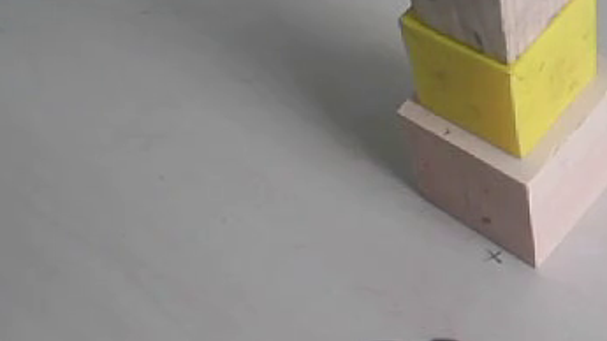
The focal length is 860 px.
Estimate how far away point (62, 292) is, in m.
0.496
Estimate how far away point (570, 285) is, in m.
0.445
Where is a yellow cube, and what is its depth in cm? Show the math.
Position in the image: (505, 104)
Edge pixels: (415, 93), (595, 58)
Size in the image = √((595 - 415)² + (93 - 58)²) = 183 px
Real size ≈ 8.3 cm
Distance = focal length · real size / size in the image = 860 · 8.3 / 183 = 39.0 cm
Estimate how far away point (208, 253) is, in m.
0.494
